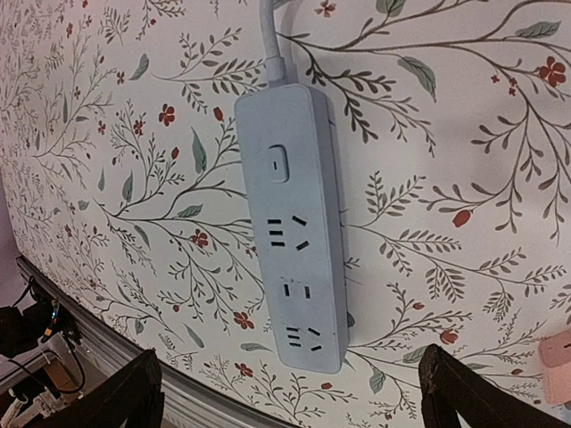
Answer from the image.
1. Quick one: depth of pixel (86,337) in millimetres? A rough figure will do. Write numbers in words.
four hundred twenty-nine millimetres
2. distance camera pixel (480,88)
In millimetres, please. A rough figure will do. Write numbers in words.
one hundred twenty-one millimetres
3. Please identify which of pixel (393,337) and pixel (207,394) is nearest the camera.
pixel (393,337)
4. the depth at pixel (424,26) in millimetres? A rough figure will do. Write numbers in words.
one hundred twenty-three millimetres
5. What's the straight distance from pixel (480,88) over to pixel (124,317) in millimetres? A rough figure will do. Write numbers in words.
four hundred eight millimetres
